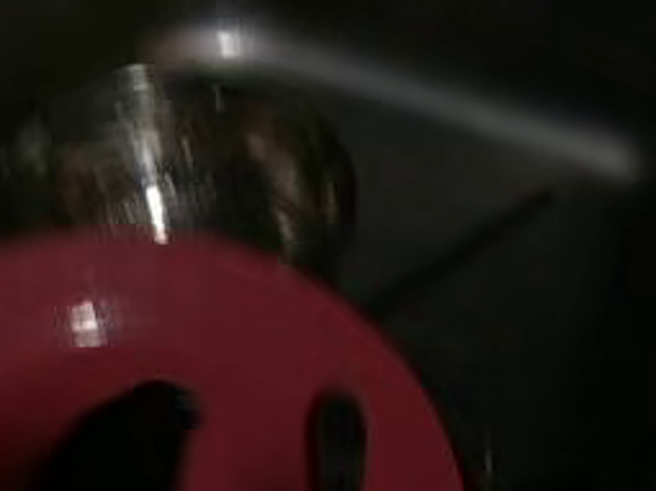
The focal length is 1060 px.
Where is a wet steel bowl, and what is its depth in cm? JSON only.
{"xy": [155, 152], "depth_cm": 42.4}
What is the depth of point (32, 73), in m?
0.44
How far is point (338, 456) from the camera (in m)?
0.23
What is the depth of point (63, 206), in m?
0.40
